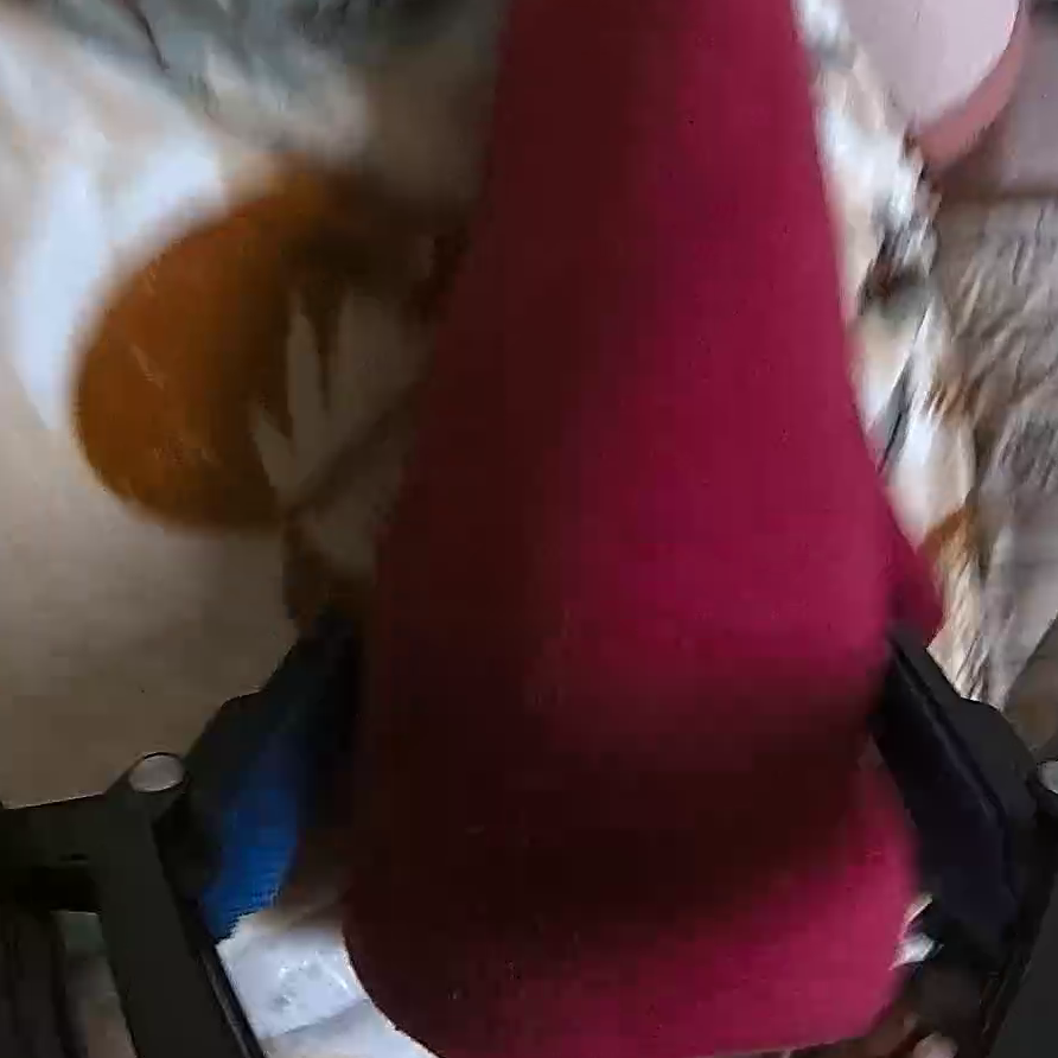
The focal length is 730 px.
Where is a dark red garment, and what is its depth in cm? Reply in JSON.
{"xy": [635, 834], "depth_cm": 7.9}
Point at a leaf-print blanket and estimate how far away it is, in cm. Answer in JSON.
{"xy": [82, 80], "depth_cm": 8.5}
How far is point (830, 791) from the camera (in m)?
0.087
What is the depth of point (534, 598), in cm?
8.3
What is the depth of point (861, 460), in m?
0.103
